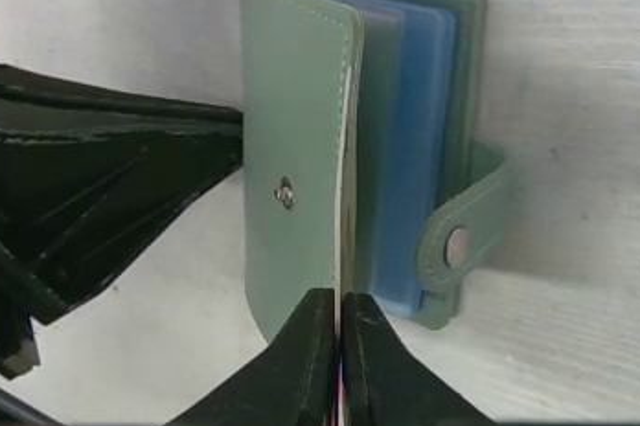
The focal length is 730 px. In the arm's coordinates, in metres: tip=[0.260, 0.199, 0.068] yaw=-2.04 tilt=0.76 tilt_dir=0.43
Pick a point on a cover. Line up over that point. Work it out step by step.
Cover: pixel (293, 125)
Going straight down, the gripper lands at: (411, 254)
Offset right in the picture ≈ -0.033 m
Offset up in the picture ≈ 0.026 m
Picture right, in the arm's axes = (cos(yaw), sin(yaw)) = (cos(-2.04), sin(-2.04)) = (-0.452, -0.892)
Picture up, in the arm's axes = (-sin(yaw), cos(yaw)) = (0.892, -0.452)
Move = offset right × picture right + offset up × picture up = -0.033 × (-0.452, -0.892) + 0.026 × (0.892, -0.452) = (0.038, 0.018) m
New position = tip + move = (0.260, 0.199) + (0.038, 0.018) = (0.298, 0.217) m
Length of the move = √(0.038² + 0.018²) = 0.042 m
Lined up already (within 0.02 m)? 0.042 ≥ 0.02, so no
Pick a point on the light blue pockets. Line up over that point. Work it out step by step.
Light blue pockets: pixel (403, 144)
Going straight down, the gripper lands at: (411, 254)
Offset right in the picture ≈ -0.014 m
Offset up in the picture ≈ 0.020 m
Picture right, in the arm's axes = (cos(yaw), sin(yaw)) = (cos(-2.04), sin(-2.04)) = (-0.452, -0.892)
Picture up, in the arm's axes = (-sin(yaw), cos(yaw)) = (0.892, -0.452)
Move = offset right × picture right + offset up × picture up = -0.014 × (-0.452, -0.892) + 0.020 × (0.892, -0.452) = (0.024, 0.003) m
New position = tip + move = (0.260, 0.199) + (0.024, 0.003) = (0.284, 0.202) m
Length of the move = √(0.024² + 0.003²) = 0.024 m
Lined up already (within 0.02 m)? 0.024 ≥ 0.02, so no
